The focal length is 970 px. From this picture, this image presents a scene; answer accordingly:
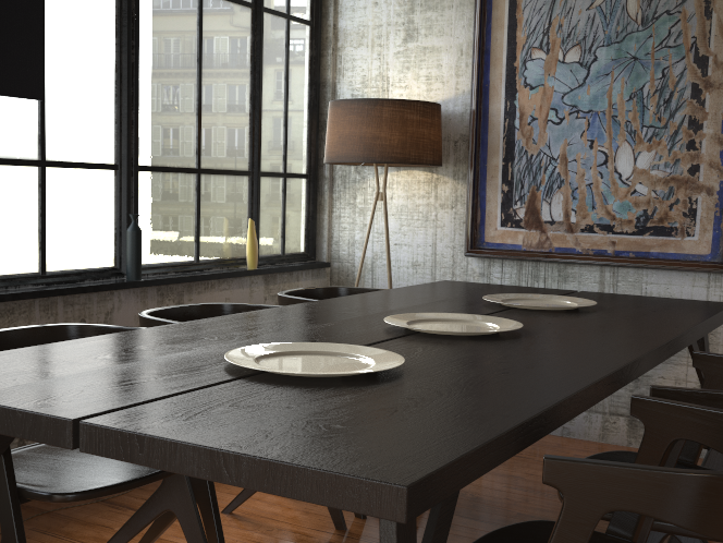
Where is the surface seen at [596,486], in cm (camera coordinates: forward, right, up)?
(193, 47, -43)

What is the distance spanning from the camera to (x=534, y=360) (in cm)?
302

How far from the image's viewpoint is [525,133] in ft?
19.9

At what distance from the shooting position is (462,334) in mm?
3497

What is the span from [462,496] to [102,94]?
2754 millimetres

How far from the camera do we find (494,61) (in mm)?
6128

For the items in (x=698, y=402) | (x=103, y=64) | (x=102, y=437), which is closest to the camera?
(x=102, y=437)

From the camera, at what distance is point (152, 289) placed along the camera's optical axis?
527 centimetres

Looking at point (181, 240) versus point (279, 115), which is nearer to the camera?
point (181, 240)

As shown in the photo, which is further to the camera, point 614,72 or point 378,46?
point 378,46

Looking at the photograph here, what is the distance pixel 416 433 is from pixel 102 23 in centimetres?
362

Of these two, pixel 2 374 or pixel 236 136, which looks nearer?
pixel 2 374

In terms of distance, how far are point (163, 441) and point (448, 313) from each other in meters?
2.12

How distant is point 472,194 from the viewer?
6.17m

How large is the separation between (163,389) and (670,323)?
2402 mm

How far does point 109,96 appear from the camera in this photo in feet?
16.5

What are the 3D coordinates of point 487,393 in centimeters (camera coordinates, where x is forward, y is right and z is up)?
(250, 33, -32)

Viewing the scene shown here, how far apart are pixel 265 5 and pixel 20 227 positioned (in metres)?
2.40

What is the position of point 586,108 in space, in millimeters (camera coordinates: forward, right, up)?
(5861, 1353, 979)

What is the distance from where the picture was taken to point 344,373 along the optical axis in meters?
2.58

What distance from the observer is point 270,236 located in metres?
6.40

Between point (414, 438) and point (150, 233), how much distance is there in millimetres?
3640

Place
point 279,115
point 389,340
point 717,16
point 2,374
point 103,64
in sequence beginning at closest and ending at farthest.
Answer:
point 2,374
point 389,340
point 103,64
point 717,16
point 279,115
